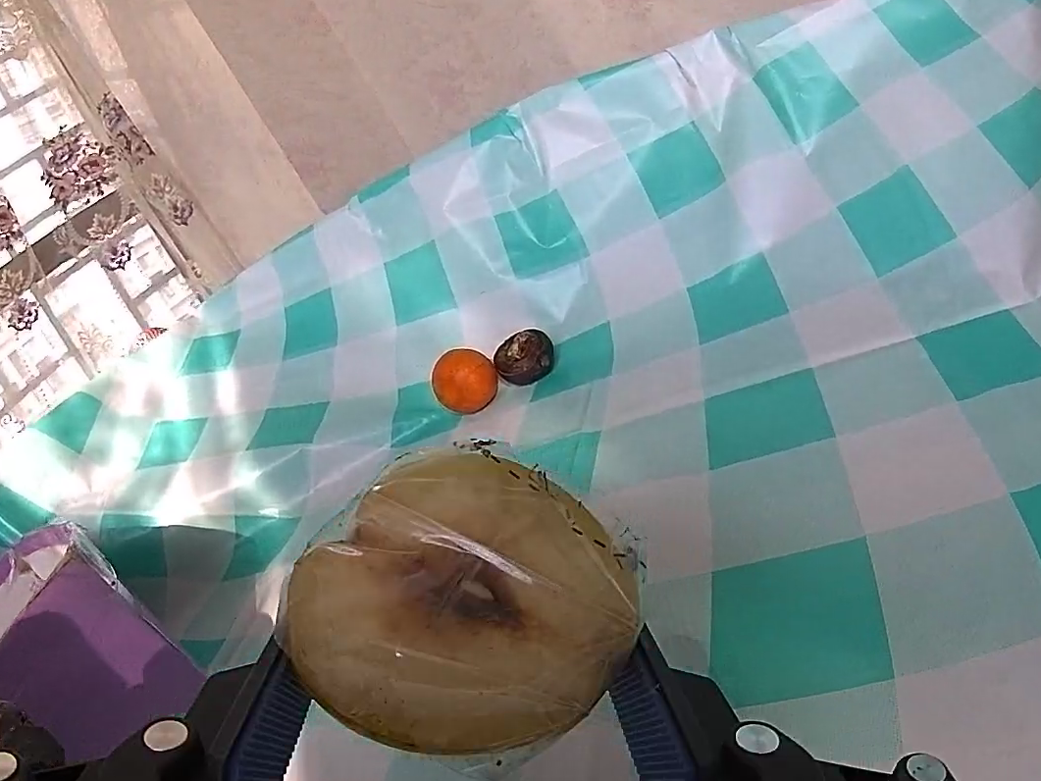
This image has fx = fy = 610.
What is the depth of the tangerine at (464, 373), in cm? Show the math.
Real size ≈ 4.3 cm
Opposite edges: (464, 348), (464, 413)
Apparent size = 413 - 348 = 65 px
Distance = focal length · real size / apparent size = 610 · 4.3 / 65 = 40.4 cm
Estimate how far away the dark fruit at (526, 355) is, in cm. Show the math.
Real size ≈ 4.1 cm
Opposite edges: (498, 373), (551, 341)
Apparent size = √((551 - 498)² + (373 - 341)²) = 62 px
Distance = focal length · real size / apparent size = 610 · 4.1 / 62 = 40.3 cm
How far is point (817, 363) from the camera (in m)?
0.249
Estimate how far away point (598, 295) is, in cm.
39.4
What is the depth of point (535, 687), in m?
0.093
